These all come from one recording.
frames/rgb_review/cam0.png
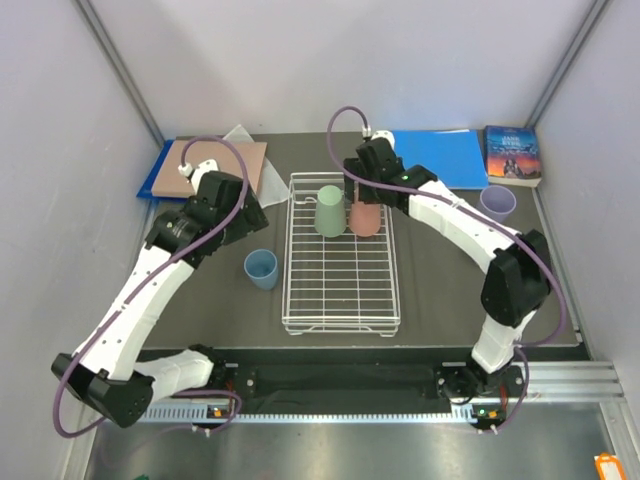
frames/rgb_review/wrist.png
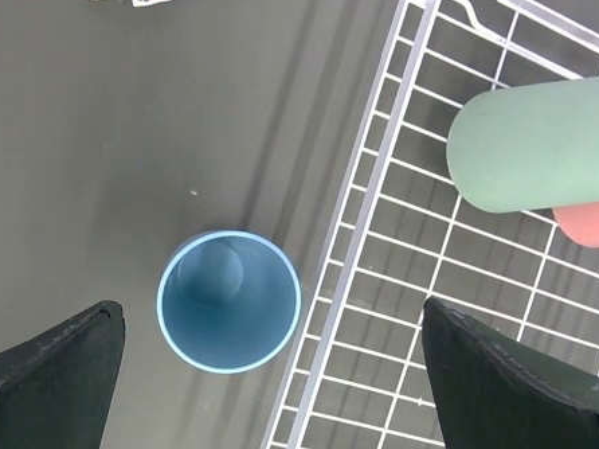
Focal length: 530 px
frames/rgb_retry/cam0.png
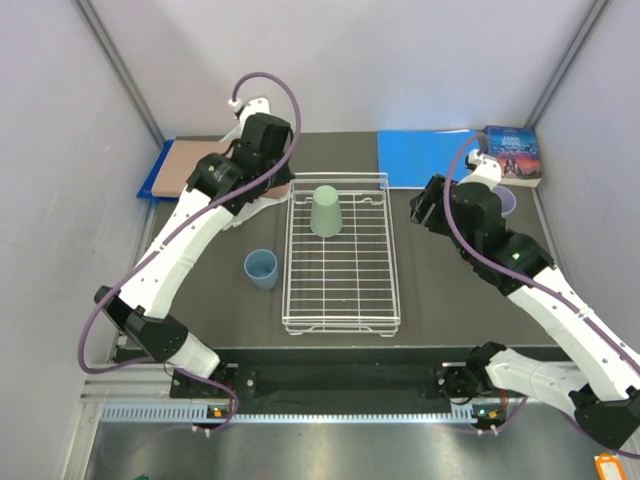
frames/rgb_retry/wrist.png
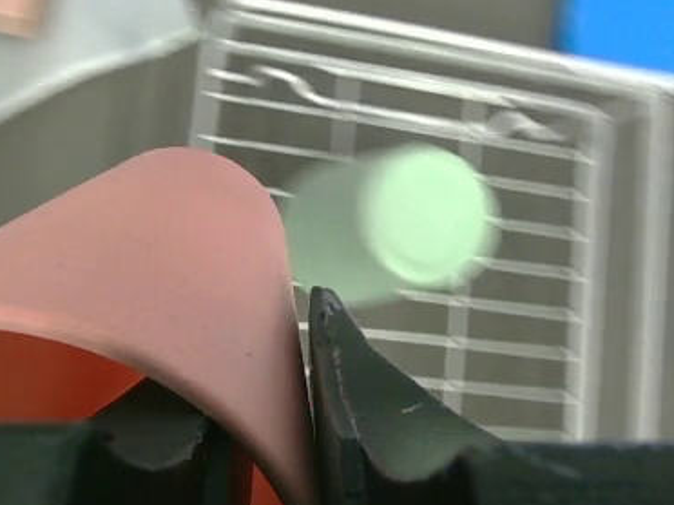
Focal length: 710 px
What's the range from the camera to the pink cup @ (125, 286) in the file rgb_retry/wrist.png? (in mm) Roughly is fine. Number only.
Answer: 103
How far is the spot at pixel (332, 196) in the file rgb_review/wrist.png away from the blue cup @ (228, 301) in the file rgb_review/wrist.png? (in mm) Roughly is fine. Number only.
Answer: 111
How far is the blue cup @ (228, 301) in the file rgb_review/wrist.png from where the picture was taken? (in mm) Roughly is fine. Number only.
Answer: 382
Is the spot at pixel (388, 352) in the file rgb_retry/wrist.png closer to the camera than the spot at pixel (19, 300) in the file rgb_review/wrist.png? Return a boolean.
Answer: false
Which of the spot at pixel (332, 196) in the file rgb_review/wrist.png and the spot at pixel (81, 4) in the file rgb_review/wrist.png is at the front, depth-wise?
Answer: spot at pixel (81, 4) in the file rgb_review/wrist.png
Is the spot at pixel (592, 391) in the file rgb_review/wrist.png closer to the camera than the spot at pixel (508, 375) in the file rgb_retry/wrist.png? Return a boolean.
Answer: true
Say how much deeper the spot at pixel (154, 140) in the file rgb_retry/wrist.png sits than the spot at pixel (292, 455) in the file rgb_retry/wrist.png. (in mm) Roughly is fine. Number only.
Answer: 354
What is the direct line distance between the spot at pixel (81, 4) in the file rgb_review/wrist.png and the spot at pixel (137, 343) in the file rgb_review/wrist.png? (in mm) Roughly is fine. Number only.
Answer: 235
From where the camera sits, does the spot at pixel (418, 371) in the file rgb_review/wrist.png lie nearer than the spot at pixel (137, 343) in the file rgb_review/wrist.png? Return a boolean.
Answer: false
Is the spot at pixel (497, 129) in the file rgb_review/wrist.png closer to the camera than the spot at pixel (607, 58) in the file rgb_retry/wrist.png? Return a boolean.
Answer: true
